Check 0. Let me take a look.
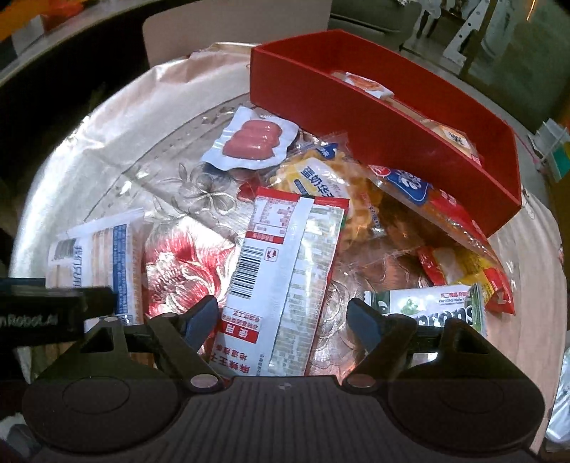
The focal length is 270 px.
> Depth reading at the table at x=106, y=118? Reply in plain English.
Measured from the camera, the table at x=106, y=118 is 233 mm away.
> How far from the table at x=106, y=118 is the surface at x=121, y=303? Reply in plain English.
The actual distance between the surface at x=121, y=303 and the table at x=106, y=118 is close to 227 mm.
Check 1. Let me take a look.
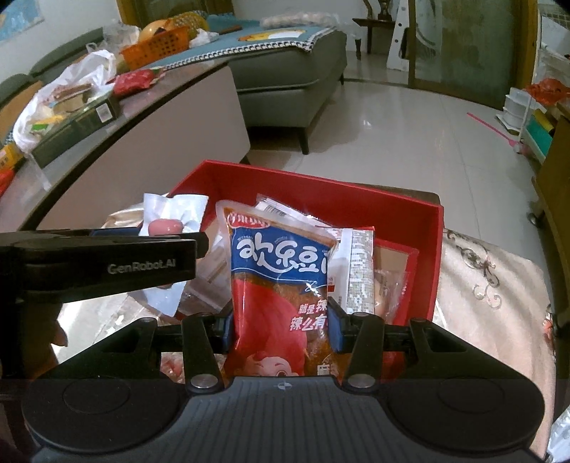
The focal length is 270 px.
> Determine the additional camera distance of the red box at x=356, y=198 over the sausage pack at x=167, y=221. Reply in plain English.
From the camera, the red box at x=356, y=198 is more distant than the sausage pack at x=167, y=221 by 65 mm.
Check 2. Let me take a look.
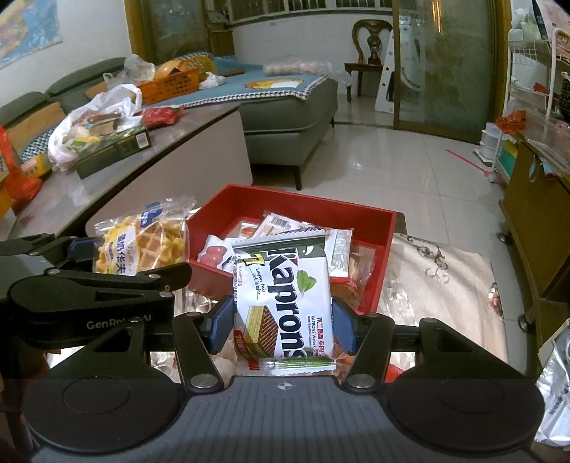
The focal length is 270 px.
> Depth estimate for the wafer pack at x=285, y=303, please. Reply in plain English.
From the lens, the wafer pack at x=285, y=303 is about 136 mm away.
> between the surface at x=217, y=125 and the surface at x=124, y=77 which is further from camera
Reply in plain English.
Of the two, the surface at x=217, y=125 and the surface at x=124, y=77, the farther is the surface at x=124, y=77.
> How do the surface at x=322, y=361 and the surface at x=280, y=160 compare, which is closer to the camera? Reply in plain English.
Comparing the surface at x=322, y=361 and the surface at x=280, y=160, the smaller distance from the camera belongs to the surface at x=322, y=361.
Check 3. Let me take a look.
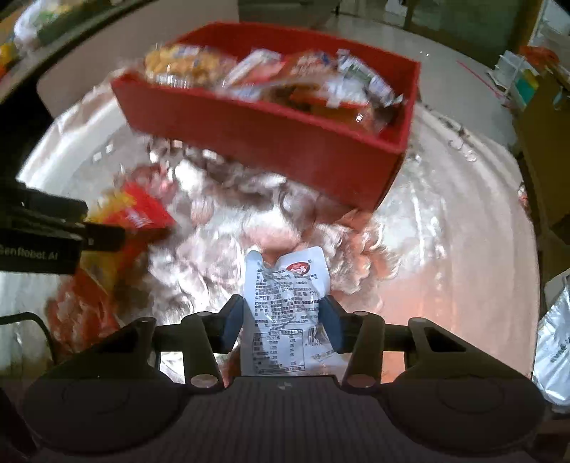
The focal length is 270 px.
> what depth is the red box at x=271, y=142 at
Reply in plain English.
The red box at x=271, y=142 sits 187 mm from the camera.
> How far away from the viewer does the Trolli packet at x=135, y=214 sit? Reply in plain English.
The distance between the lens and the Trolli packet at x=135, y=214 is 175 mm.
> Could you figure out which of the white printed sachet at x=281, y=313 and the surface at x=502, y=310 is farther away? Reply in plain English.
In terms of distance to the camera, between the white printed sachet at x=281, y=313 and the surface at x=502, y=310 the larger belongs to the surface at x=502, y=310.
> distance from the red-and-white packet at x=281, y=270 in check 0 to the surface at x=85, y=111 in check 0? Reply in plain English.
From the red-and-white packet at x=281, y=270 in check 0 to the surface at x=85, y=111 in check 0 it is 390 mm.
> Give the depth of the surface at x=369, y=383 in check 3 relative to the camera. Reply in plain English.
The surface at x=369, y=383 in check 3 lies at roughly 55 mm from the camera.
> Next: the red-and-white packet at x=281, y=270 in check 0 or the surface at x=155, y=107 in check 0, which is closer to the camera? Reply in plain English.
Weighing the red-and-white packet at x=281, y=270 in check 0 against the surface at x=155, y=107 in check 0 for camera distance, the nearer is the red-and-white packet at x=281, y=270 in check 0.
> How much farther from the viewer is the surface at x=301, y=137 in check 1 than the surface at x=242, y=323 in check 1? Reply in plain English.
The front-to-back separation from the surface at x=242, y=323 in check 1 back to the surface at x=301, y=137 in check 1 is 750 mm.
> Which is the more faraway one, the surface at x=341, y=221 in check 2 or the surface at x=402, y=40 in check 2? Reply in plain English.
For the surface at x=341, y=221 in check 2 versus the surface at x=402, y=40 in check 2, the deeper object is the surface at x=402, y=40 in check 2.
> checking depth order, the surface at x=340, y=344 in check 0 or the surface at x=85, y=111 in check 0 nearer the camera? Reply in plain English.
Between the surface at x=85, y=111 in check 0 and the surface at x=340, y=344 in check 0, the nearer to the camera turns out to be the surface at x=340, y=344 in check 0.
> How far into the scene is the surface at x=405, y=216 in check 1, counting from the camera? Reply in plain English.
The surface at x=405, y=216 in check 1 sits 245 mm from the camera.
